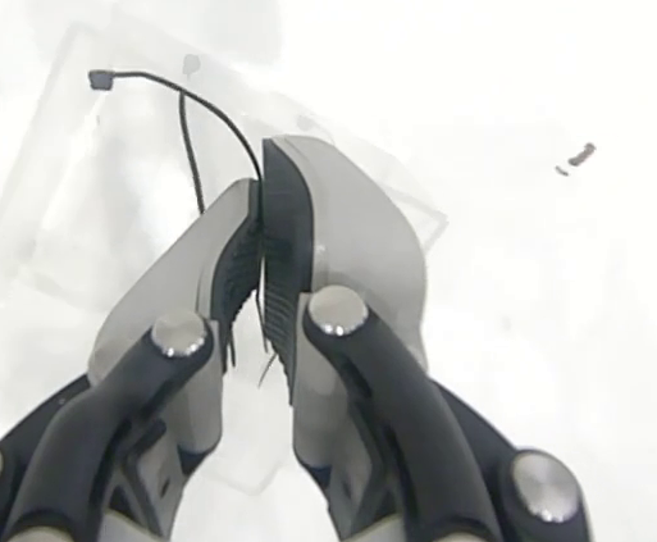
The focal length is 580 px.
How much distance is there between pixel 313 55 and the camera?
0.15 m

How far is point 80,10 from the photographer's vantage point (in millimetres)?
138

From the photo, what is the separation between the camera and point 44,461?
6.8cm

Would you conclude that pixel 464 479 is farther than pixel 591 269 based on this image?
No

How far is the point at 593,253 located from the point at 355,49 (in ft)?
0.32

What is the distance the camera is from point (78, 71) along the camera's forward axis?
0.15 m

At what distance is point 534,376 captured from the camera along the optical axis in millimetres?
208

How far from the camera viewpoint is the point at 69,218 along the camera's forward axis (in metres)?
0.17

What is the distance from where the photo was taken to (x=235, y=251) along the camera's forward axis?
3.87 inches

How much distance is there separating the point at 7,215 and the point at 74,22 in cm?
6.3

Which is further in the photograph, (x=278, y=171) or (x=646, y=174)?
(x=646, y=174)

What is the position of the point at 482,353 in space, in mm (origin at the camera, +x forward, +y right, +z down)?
(202, 48, 24)

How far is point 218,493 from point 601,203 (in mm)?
163

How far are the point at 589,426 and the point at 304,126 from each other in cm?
14.4

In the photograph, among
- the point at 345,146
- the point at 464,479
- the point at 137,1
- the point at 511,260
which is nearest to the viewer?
the point at 464,479

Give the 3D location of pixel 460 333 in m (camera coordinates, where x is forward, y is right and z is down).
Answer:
(0.198, 0.041, 0.018)

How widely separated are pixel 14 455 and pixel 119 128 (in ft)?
0.34

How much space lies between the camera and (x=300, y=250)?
92 millimetres

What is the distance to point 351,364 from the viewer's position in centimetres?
7.9

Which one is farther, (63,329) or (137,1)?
(63,329)

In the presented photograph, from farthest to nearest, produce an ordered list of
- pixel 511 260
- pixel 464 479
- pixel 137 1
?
pixel 511 260 > pixel 137 1 > pixel 464 479

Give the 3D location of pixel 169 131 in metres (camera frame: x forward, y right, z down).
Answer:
(0.157, -0.046, -0.041)

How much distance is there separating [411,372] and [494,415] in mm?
145
